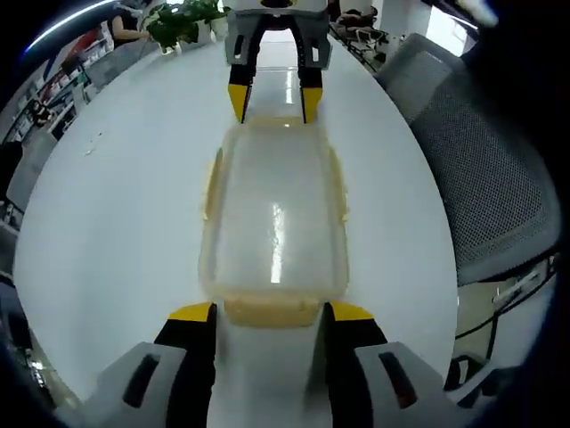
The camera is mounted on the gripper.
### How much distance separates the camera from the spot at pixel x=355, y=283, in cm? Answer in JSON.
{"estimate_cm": 13}

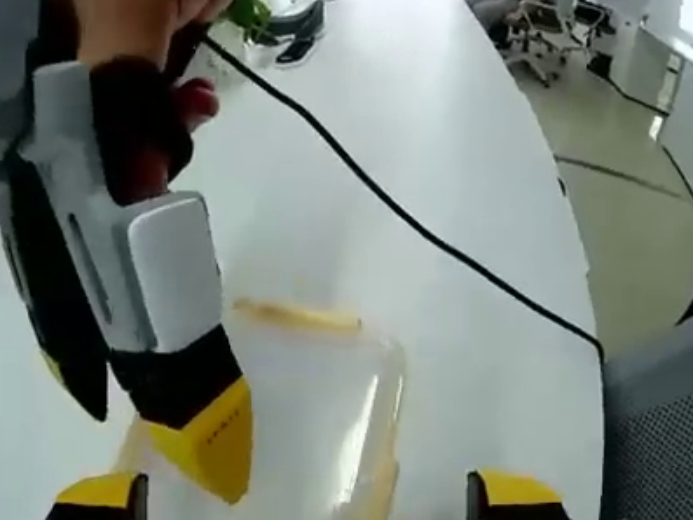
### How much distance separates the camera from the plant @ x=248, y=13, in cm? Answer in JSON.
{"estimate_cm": 47}

